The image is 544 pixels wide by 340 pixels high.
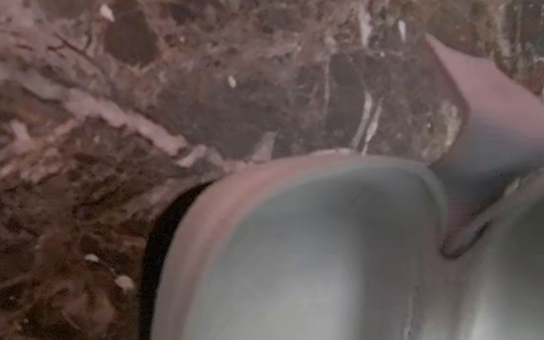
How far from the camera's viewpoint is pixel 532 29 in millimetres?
368

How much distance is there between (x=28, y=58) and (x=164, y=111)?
4.0 centimetres

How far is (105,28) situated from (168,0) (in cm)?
2.3

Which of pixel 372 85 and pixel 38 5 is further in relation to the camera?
pixel 372 85

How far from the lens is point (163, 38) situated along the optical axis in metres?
0.124

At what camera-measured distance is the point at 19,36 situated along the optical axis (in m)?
0.092

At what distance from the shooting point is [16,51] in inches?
3.58

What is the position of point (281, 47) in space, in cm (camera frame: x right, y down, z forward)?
(0.1, -3.9, 16.5)

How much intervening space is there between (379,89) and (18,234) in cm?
16.6

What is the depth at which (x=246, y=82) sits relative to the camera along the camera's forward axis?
0.151 meters

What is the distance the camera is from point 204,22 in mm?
136

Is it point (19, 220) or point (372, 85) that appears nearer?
point (19, 220)

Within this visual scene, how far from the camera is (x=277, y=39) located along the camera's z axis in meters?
0.163

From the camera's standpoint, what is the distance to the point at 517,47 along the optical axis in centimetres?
34.7

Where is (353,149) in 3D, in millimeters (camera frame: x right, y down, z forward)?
(30, -7, 202)

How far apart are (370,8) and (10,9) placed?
15.4cm

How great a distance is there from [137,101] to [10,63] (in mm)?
35

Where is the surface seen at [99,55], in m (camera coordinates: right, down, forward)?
(-0.043, -0.027, 0.108)

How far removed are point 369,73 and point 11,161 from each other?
15.6cm

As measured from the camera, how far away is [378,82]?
0.708 feet
